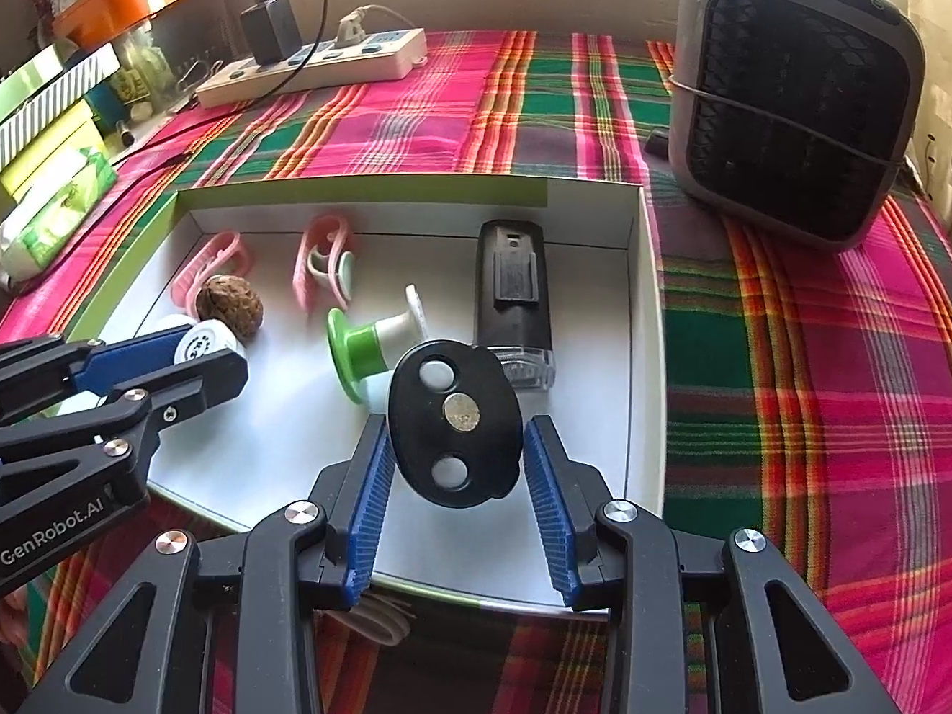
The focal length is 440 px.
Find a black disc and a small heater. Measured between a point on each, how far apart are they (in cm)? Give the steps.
Black disc: at (456, 429), depth ≈ 11.4 cm
Small heater: at (796, 65), depth ≈ 11.2 cm
Difference across the image ≈ 18.3 cm
Depth difference = 11.4 − 11.2 = 0.2 cm
Total distance = √(difference across the image² + depth difference²) = √(18.3² + 0.2²) = 18.3 cm
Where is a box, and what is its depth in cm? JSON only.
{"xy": [251, 455], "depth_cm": 14.6}
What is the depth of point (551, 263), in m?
0.180
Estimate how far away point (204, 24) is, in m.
0.448
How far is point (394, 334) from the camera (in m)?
0.139
